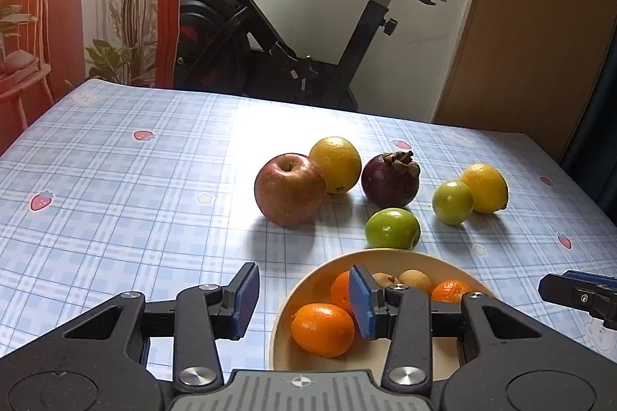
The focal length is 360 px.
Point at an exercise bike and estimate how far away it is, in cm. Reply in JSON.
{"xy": [255, 17], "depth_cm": 102.1}
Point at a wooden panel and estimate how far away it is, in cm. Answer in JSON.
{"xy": [538, 7], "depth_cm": 50.2}
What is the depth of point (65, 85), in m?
0.69
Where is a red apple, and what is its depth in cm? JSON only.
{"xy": [289, 189], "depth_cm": 28.2}
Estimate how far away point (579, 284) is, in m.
0.18
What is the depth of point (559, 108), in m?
0.58
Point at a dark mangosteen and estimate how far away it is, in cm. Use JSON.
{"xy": [391, 179], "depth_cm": 33.5}
